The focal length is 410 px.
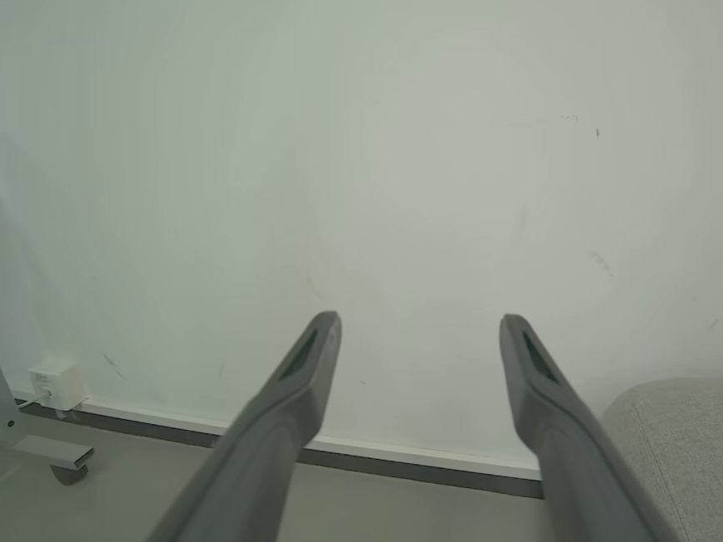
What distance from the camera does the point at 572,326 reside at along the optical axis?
54.5 cm

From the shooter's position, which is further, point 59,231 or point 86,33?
point 59,231

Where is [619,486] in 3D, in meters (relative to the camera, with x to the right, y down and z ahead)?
(0.040, 0.034, 0.055)

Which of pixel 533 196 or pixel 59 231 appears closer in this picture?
pixel 533 196

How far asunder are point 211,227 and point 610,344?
25.52 inches

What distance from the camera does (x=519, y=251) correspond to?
542 mm

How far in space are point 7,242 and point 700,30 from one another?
1.193 m

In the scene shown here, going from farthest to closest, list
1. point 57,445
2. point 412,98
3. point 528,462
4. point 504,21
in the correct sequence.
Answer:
point 57,445
point 528,462
point 412,98
point 504,21

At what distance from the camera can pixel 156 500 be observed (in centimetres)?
74.8

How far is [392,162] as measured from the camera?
0.569 meters

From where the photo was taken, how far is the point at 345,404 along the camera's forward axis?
0.728 metres

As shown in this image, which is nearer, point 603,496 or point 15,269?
point 603,496

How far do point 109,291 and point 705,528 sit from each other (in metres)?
0.943

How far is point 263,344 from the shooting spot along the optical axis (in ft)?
2.449

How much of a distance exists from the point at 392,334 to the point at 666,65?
507 mm

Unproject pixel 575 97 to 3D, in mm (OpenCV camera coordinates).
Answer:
(255, -211, 466)

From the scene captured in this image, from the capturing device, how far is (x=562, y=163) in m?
0.491

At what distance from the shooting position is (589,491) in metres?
0.056

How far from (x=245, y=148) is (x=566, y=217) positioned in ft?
1.544

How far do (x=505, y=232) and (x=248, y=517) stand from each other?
53.2cm

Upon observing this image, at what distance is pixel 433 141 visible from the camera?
21.30 inches

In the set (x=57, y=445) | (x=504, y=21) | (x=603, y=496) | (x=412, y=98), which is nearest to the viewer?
(x=603, y=496)

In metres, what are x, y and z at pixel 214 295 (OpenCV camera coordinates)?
(-0.255, 0.045, 0.747)
